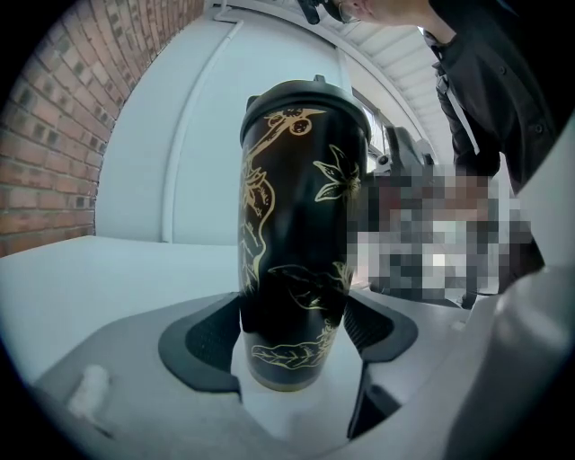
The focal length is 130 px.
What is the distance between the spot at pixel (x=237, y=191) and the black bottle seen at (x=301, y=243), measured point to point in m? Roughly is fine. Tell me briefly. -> That's roughly 0.55 m.
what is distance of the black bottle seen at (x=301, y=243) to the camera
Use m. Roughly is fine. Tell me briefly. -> Approximately 0.07 m.
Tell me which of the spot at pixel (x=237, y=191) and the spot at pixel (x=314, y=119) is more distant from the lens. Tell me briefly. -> The spot at pixel (x=237, y=191) is further away.
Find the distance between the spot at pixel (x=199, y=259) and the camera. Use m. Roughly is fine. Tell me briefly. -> Around 0.40 m.
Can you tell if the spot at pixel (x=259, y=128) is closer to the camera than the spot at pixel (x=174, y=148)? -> Yes.
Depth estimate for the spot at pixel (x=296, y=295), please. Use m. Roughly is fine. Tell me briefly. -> Looks like 0.07 m.
